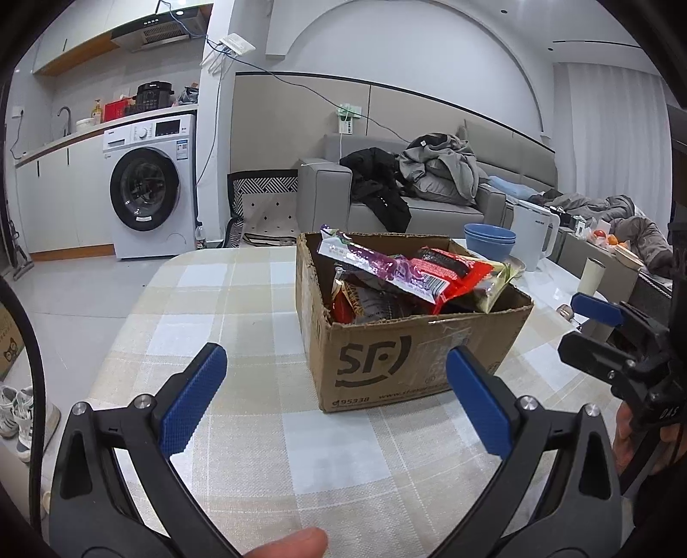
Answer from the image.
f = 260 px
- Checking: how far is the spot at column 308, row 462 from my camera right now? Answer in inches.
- I'd estimate 7.7 in.
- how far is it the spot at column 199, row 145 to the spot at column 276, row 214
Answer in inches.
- Approximately 41.9 in.
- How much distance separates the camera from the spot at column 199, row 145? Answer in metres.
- I'd say 1.460 m.
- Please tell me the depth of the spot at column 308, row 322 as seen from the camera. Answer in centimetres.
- The spot at column 308, row 322 sits about 27.0 cm away.
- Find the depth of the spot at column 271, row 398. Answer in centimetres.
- I'd estimate 26.2 cm.
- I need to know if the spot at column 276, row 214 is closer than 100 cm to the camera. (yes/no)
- no
